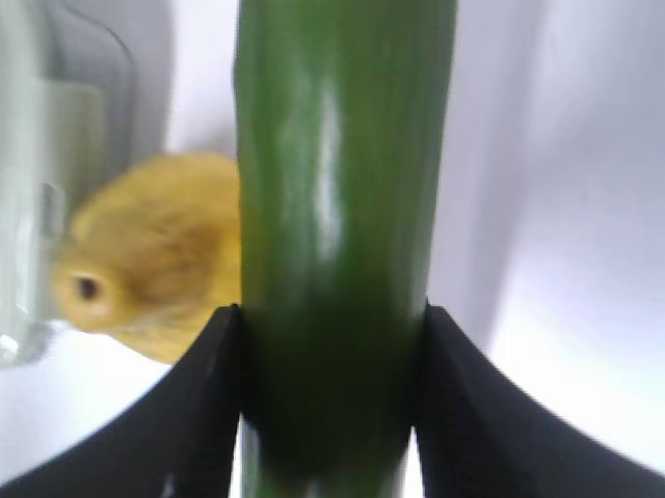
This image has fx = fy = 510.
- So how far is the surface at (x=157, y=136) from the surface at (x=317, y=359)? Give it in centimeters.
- 15.8 centimeters
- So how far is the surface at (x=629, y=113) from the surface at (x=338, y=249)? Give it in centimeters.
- 10.2 centimeters
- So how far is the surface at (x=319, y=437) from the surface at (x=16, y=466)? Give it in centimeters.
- 29.1 centimeters
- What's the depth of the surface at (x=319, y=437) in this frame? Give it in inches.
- 3.8 inches
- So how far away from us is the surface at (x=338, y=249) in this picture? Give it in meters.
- 0.087 meters
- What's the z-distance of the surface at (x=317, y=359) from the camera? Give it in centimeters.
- 9.2 centimeters
